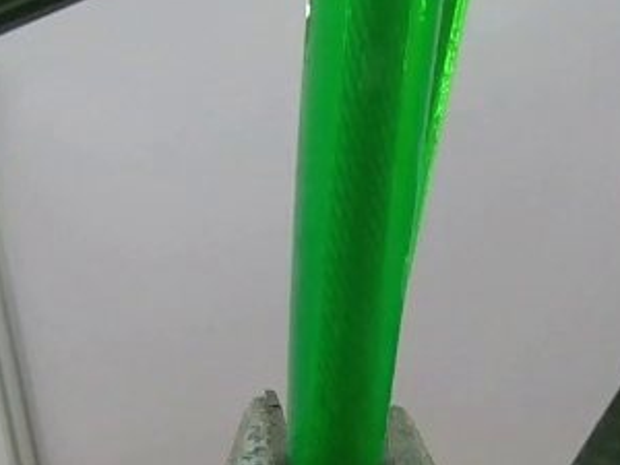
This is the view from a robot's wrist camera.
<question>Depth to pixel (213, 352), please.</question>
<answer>95.9 cm</answer>
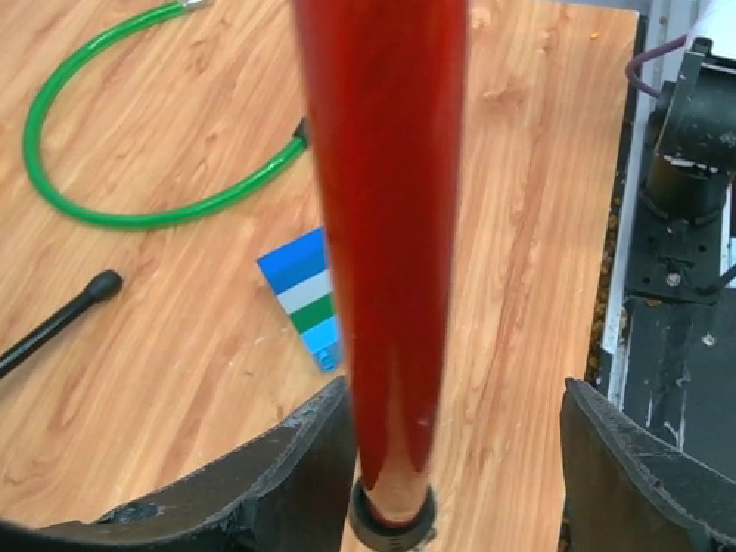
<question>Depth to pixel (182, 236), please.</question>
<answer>56.6 cm</answer>
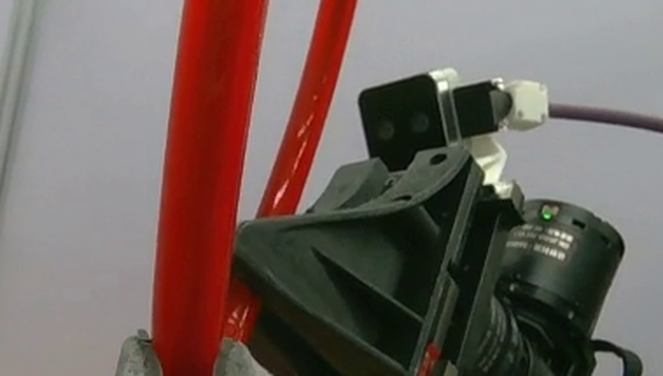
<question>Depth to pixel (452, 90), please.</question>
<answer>34.5 cm</answer>
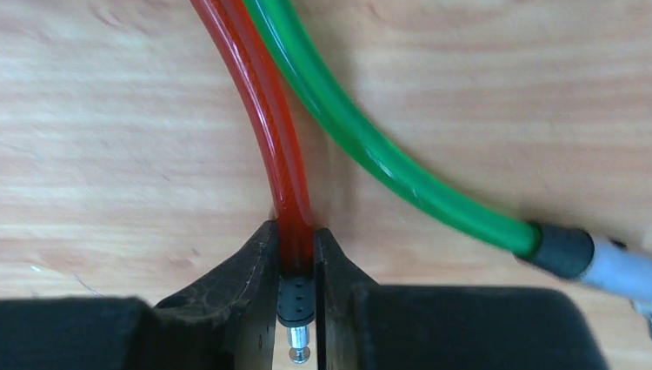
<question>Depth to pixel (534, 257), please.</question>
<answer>13.9 cm</answer>
